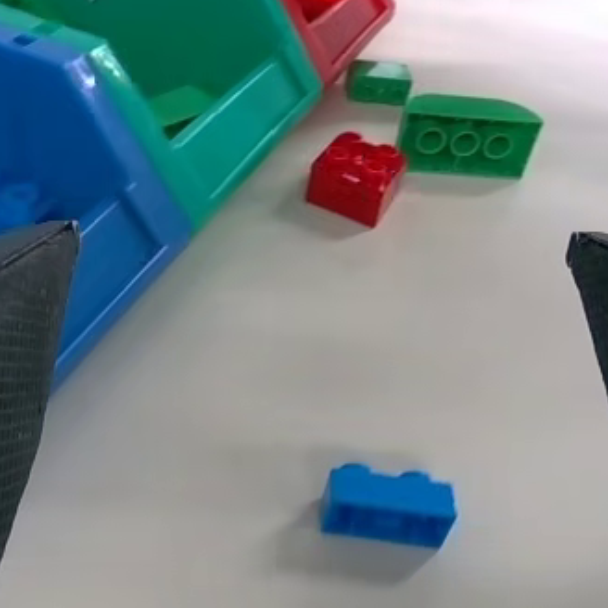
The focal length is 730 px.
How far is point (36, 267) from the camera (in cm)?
8.5
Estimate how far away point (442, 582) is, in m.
0.189
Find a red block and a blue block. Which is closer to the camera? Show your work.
Red block: at (356, 175), depth ≈ 30.0 cm
Blue block: at (406, 508), depth ≈ 18.5 cm
Depths: 18.5 < 30.0
Closer to the camera: blue block
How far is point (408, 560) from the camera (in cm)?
19.2
